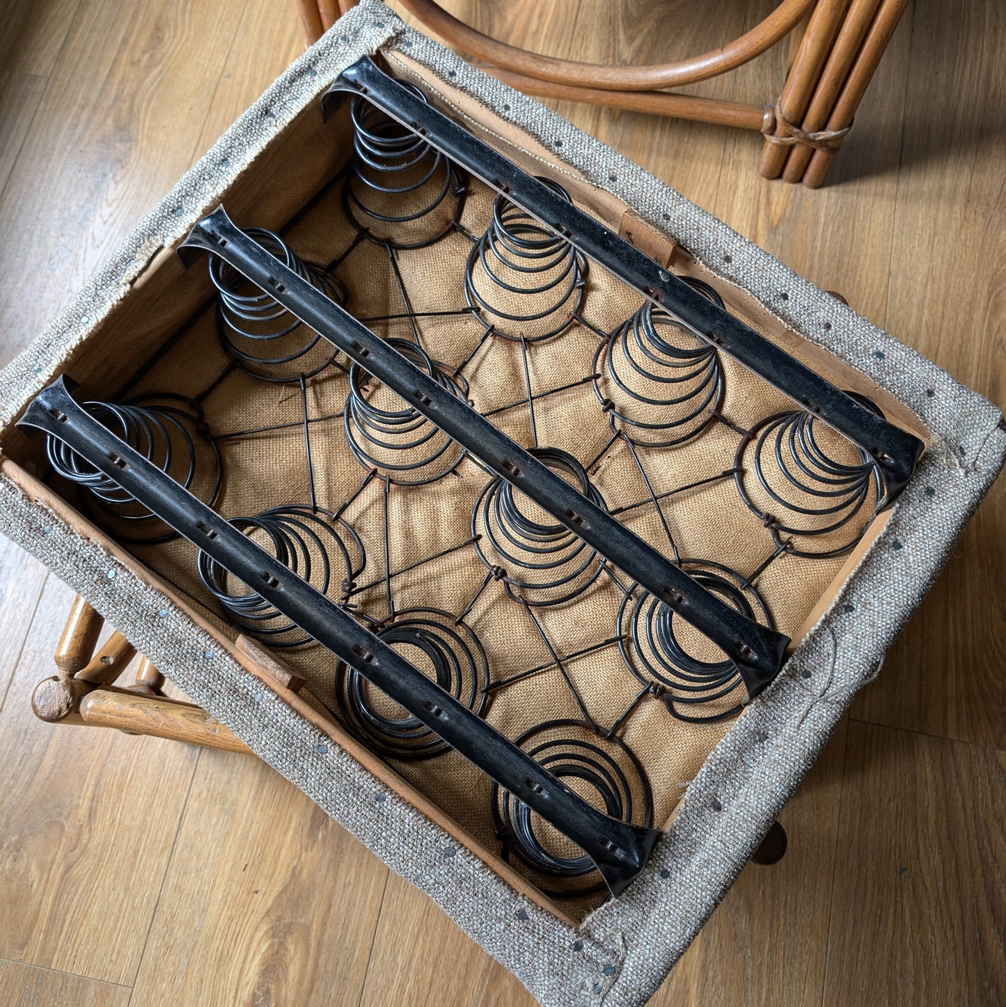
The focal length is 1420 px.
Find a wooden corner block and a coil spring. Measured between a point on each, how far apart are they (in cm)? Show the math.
Wooden corner block: at (269, 665), depth ~ 92.1 cm
Coil spring: at (596, 781), depth ~ 93.7 cm
Difference across the image ~ 22.7 cm
Depth difference = 93.7 - 92.1 = 1.6 cm
Distance = sqrt(difference across the image**2 + depth difference**2) = sqrt(22.7**2 + 1.6**2) = 22.8 cm
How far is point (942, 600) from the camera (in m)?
1.317
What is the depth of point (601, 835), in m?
0.862
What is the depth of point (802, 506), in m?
0.986
